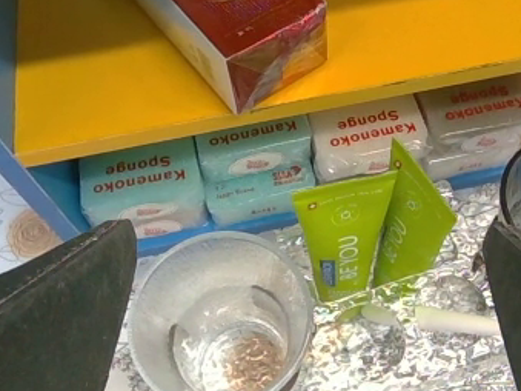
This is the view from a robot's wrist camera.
To center the gripper on the sponge packs at (252, 159), go left or right?
a) left
b) right
-> a
How much more forward travel do the fingers need to be level with the sponge packs at (252, 159)?
a) 7.9 cm
b) 15.7 cm
-> b
